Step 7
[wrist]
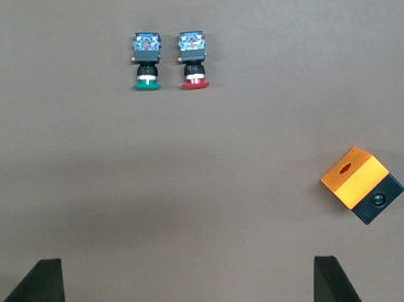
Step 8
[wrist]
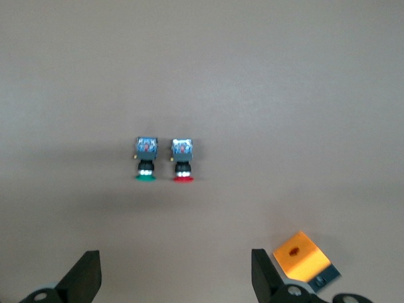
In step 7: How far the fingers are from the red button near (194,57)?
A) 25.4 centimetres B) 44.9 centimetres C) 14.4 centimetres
B)

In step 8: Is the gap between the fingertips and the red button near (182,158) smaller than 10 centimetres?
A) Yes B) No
B)

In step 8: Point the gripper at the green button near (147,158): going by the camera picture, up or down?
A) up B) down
A)

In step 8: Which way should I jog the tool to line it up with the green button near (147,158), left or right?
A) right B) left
B)

